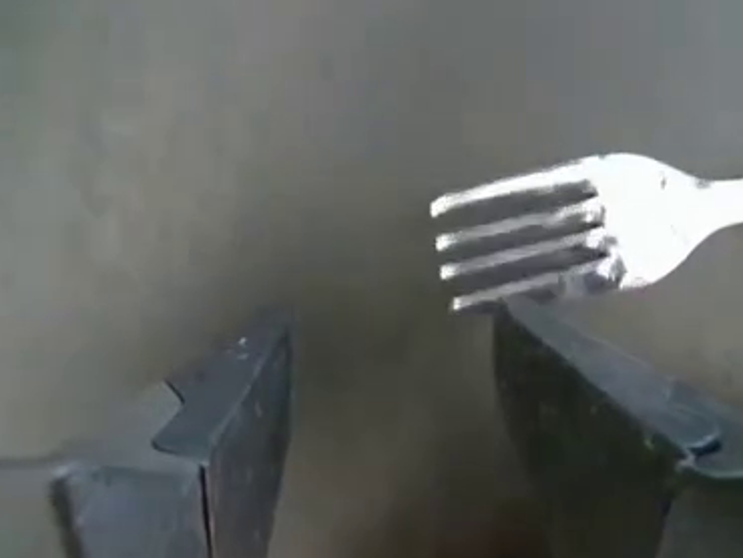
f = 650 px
How much should the hand move up or down, in its own frame, to line up with the fork at column 607, row 217, in millimetres? Answer: To line the gripper up with the fork at column 607, row 217 in its own frame, it must move 10 millimetres up.
Would the gripper have to move left or right to meet the fork at column 607, row 217? Answer: Compared with the jaws, the fork at column 607, row 217 is off to the right.
How far ahead along the tool axis is the fork at column 607, row 217 from the TCP, in millimetres? Answer: Looking down the gripper's axis, the fingertips are behind the fork at column 607, row 217 by 31 millimetres.
